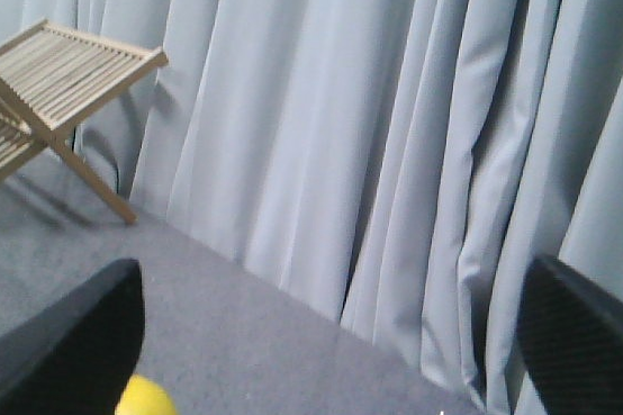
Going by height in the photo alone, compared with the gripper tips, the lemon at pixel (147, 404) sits lower.
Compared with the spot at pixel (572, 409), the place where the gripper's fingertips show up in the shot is higher.
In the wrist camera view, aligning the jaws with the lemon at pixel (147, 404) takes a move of 12cm to the left and 20cm down.
